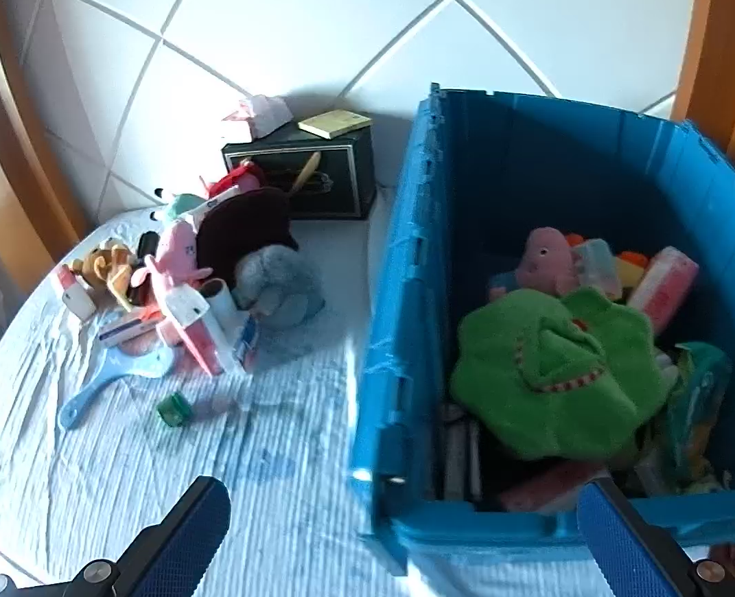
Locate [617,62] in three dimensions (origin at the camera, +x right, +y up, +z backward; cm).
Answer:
(51.9, 54.1, -70.4)

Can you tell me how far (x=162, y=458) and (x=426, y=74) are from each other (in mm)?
827

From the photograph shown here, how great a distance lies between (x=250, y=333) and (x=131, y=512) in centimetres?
32.0

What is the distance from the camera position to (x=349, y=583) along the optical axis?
38.8 centimetres

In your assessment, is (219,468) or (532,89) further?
(532,89)

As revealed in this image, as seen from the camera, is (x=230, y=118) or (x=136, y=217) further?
(x=136, y=217)

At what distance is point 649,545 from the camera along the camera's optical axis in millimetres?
65

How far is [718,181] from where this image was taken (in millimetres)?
363

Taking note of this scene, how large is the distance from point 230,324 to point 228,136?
42.9 cm

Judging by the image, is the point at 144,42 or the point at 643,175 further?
the point at 144,42

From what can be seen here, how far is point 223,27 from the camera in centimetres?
68.9

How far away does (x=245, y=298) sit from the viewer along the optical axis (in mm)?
639

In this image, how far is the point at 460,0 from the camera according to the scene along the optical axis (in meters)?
0.659

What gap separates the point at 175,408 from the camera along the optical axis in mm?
542

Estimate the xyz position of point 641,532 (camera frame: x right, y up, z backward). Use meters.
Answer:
(0.061, -0.051, -0.070)

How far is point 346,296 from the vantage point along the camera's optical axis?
2.269ft

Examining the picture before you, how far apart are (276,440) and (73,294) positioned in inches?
21.40

